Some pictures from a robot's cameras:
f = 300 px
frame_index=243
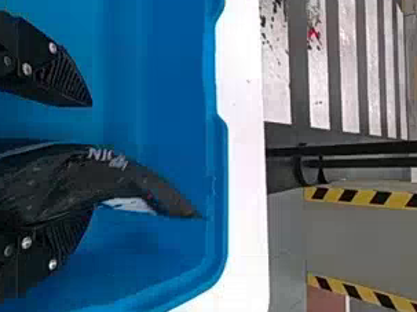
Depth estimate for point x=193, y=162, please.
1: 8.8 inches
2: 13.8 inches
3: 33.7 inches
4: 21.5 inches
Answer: 1
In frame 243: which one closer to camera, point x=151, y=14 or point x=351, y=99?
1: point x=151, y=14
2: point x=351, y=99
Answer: 1
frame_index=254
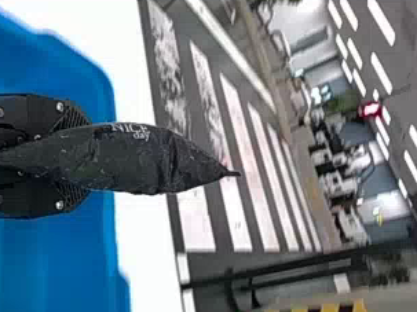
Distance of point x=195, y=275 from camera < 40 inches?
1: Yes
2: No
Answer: 2
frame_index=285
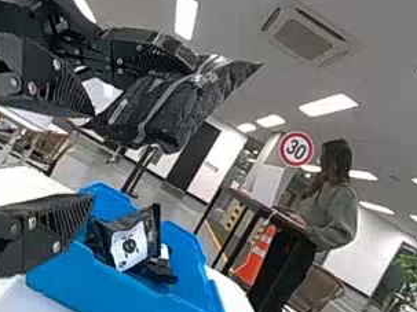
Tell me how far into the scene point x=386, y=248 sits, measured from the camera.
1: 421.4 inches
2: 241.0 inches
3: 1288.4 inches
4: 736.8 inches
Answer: 2
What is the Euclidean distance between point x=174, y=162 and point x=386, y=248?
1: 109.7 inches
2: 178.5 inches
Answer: 2
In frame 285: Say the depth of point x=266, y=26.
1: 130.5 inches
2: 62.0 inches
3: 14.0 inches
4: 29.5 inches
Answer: 1
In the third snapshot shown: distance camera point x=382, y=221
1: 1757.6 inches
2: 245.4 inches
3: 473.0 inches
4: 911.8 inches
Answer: 2
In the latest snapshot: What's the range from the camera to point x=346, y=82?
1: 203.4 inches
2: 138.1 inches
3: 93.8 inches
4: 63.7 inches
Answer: 2
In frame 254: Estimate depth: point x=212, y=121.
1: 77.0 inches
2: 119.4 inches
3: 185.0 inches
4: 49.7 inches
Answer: 2
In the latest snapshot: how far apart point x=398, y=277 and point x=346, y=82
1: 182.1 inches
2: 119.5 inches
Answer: 1
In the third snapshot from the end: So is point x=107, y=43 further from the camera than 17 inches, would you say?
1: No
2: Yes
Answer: 1
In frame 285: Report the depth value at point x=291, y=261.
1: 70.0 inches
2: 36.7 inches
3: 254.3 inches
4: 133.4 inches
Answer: 1
